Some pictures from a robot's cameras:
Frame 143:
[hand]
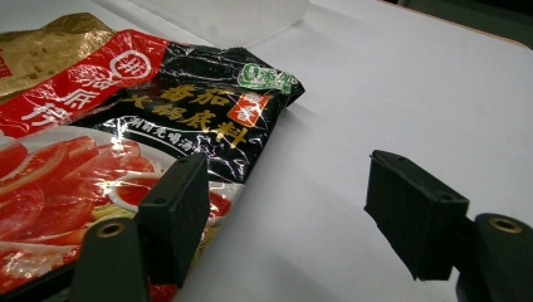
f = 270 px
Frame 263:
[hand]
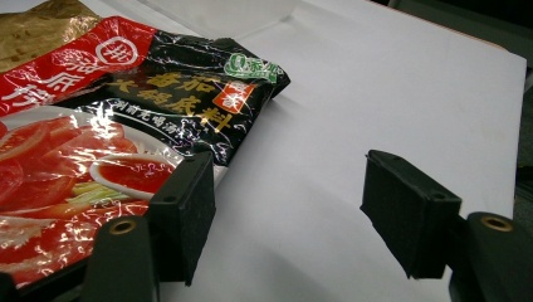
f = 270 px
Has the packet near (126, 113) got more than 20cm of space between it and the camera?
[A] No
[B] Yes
[A] No
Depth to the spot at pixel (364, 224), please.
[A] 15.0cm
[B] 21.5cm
[A] 15.0cm
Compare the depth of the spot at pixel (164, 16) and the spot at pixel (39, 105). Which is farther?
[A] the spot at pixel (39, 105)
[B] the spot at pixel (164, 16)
[B] the spot at pixel (164, 16)
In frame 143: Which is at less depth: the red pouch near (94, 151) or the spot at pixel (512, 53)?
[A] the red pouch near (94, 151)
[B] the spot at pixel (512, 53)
[A] the red pouch near (94, 151)
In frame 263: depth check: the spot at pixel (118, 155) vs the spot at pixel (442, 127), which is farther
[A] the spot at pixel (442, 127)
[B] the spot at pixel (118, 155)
[A] the spot at pixel (442, 127)
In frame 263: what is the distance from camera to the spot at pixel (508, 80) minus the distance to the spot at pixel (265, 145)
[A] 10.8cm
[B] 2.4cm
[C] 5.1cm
[A] 10.8cm
